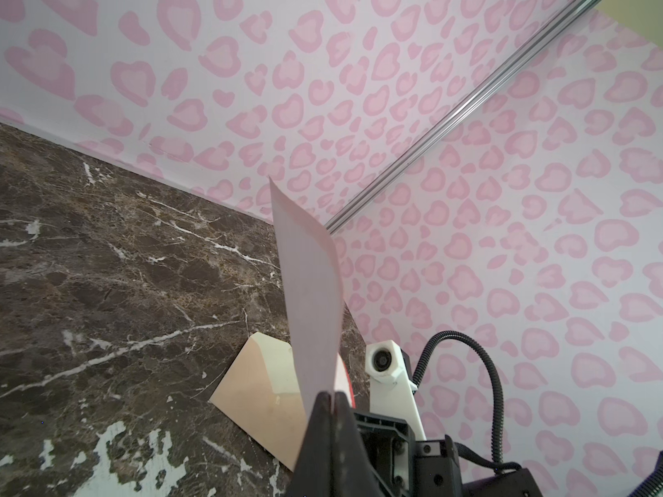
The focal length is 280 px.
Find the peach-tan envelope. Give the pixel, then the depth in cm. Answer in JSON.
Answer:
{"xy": [257, 387], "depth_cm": 41.0}

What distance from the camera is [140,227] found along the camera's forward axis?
0.427m

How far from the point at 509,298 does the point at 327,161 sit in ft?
1.859

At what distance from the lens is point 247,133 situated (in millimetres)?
570

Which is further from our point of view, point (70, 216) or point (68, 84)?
point (68, 84)

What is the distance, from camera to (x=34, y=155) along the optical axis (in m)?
0.360

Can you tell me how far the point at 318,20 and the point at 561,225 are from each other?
68.2cm

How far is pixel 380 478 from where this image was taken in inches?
7.88

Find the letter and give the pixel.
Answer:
(312, 301)

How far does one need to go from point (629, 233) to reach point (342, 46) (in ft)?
2.339

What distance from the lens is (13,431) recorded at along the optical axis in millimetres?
219

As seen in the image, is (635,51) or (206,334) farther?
(635,51)

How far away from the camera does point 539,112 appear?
728 mm

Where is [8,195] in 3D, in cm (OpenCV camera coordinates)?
(-36.6, -5.7, 31.1)

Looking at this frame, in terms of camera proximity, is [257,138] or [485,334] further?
[485,334]

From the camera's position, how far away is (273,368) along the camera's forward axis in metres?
0.454

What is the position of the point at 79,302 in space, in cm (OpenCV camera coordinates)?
(-27.9, 5.6, 30.6)

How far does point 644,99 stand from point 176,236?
1.025 metres

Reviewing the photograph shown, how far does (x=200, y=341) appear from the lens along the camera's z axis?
394mm
